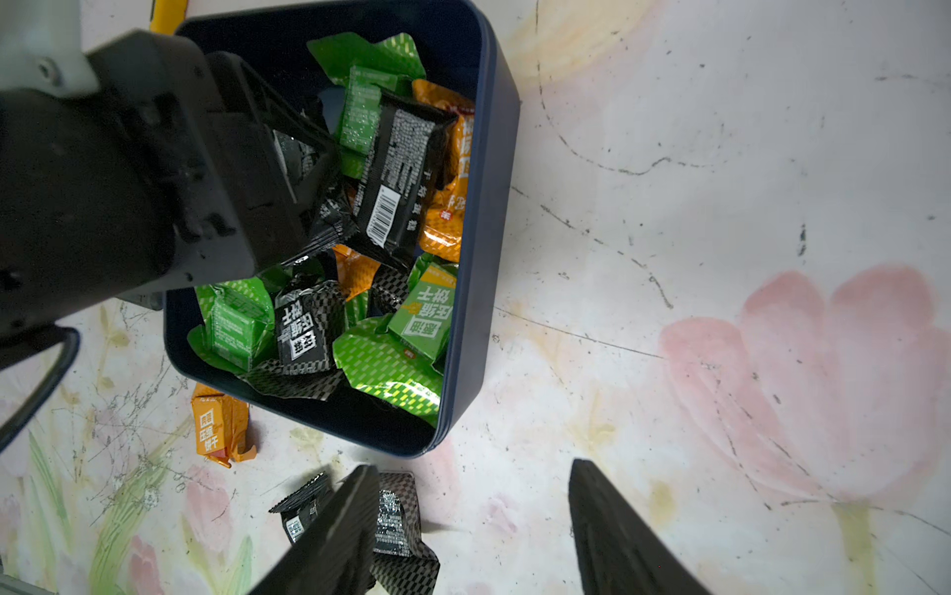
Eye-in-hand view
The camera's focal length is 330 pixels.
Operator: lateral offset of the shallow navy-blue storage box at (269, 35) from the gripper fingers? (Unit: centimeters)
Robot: Left: 11.1 cm.
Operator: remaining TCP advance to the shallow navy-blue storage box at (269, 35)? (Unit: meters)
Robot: 0.155 m.
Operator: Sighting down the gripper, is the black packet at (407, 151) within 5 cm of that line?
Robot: Nope.
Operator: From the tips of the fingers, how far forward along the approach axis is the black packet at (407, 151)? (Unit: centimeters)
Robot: 10.7 cm.
